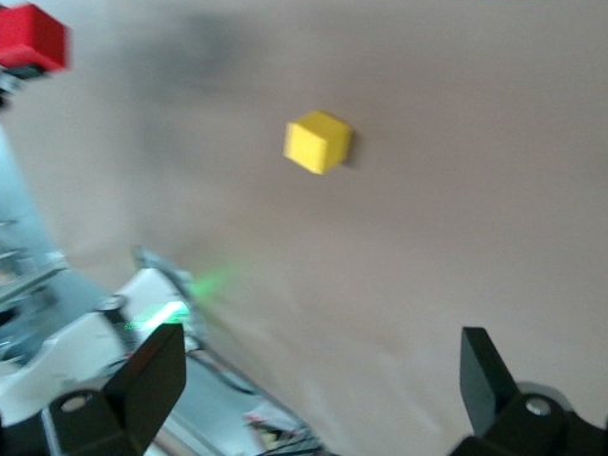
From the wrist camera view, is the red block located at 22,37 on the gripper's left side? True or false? True.
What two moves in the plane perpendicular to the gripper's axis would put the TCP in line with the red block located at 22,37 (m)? Left 0.303 m / up 0.148 m.
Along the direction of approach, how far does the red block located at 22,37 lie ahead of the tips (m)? ~0.296 m.
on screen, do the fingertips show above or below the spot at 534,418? Above.
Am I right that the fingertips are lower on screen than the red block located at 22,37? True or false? True.
